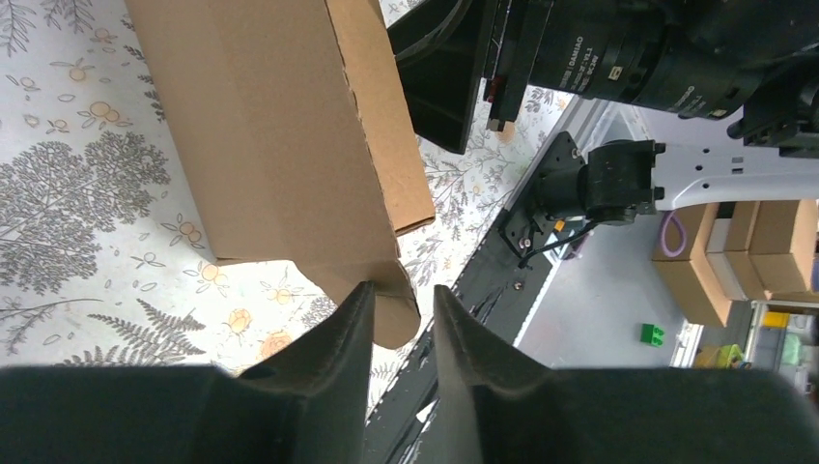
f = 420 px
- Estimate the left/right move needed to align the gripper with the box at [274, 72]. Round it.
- 5cm to the left
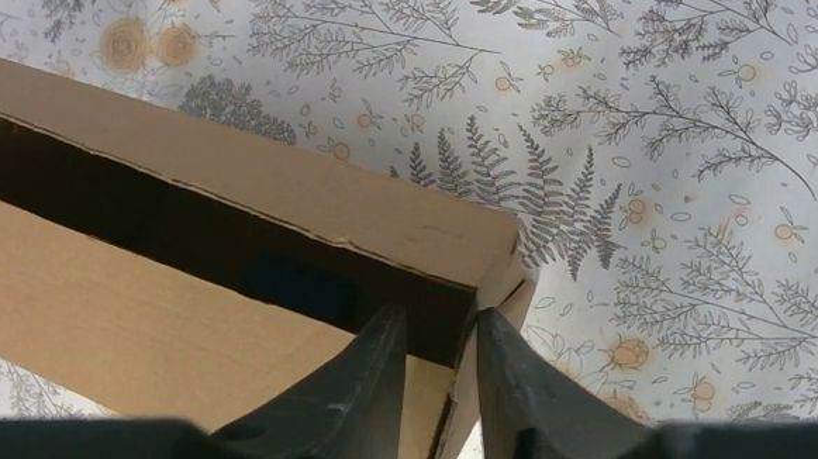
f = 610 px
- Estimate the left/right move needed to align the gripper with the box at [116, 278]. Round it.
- 11cm to the left
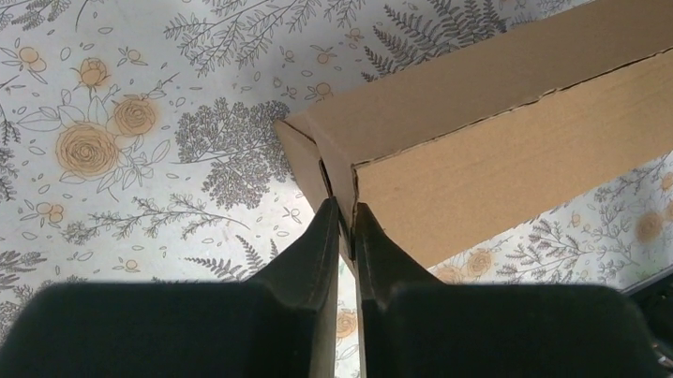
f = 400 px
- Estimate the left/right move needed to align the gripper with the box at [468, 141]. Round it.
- 4cm to the right
